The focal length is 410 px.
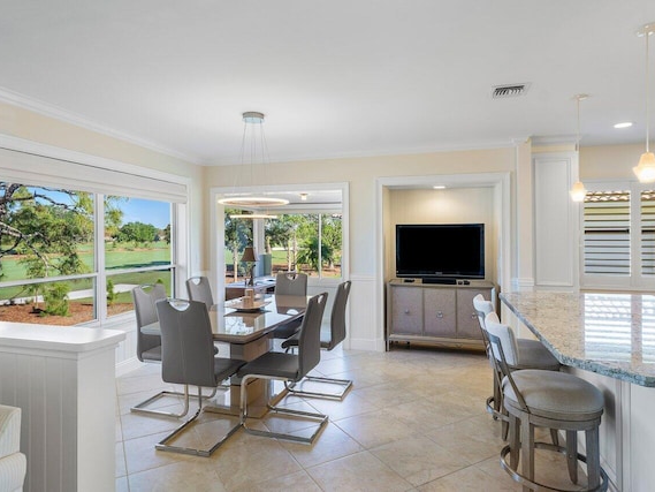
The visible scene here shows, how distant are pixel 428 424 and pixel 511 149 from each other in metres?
3.14

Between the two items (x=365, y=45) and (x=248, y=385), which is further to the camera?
(x=248, y=385)

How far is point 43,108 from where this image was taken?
10.8 feet

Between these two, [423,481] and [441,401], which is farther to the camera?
[441,401]

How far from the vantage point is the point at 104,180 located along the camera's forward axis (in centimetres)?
396

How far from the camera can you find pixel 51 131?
3.41m

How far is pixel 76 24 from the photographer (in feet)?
6.79

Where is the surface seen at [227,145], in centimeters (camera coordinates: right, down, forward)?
(-117, -117, 477)

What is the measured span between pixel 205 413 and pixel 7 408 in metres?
1.87

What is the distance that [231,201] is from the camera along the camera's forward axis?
371 cm

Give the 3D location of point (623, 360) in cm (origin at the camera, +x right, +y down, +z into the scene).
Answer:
(104, 40, 145)

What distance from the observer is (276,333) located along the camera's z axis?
4.11 m

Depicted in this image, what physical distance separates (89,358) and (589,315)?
8.52 feet

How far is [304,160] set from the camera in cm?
528

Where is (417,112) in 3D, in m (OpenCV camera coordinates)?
(0.78, -1.16, 3.55)

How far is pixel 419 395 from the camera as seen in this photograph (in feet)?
11.8

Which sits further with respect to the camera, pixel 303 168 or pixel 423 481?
pixel 303 168

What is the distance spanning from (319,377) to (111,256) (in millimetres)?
2464

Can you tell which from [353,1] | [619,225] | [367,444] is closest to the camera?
[353,1]

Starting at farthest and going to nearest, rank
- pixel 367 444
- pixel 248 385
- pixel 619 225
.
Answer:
pixel 619 225
pixel 248 385
pixel 367 444

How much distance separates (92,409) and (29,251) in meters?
2.39

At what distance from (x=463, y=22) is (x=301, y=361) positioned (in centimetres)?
222

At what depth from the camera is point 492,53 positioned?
8.02ft
